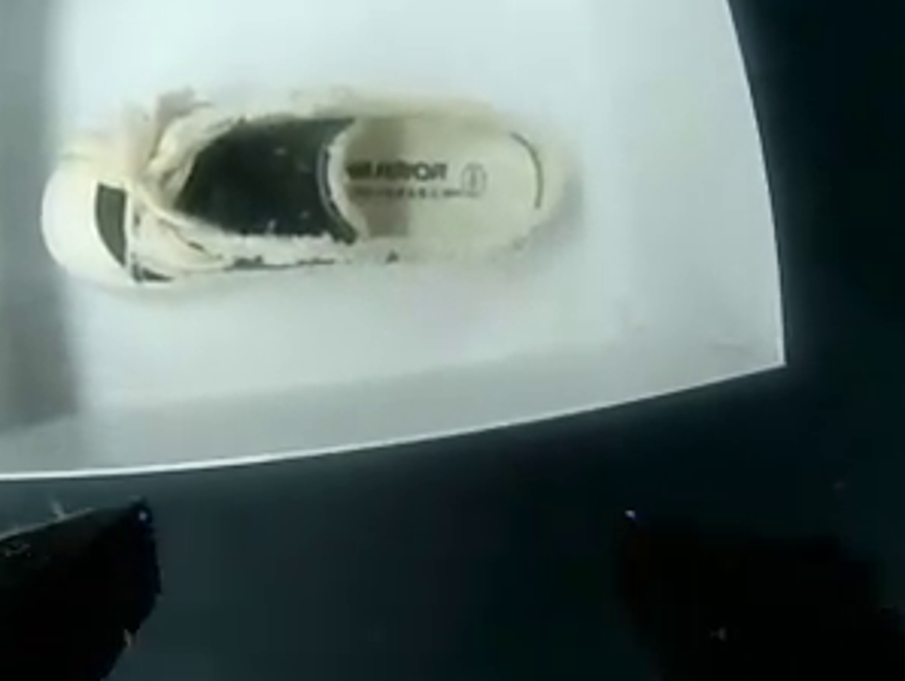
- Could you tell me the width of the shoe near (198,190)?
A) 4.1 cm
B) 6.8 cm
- B) 6.8 cm
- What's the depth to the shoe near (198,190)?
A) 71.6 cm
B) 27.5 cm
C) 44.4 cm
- B) 27.5 cm
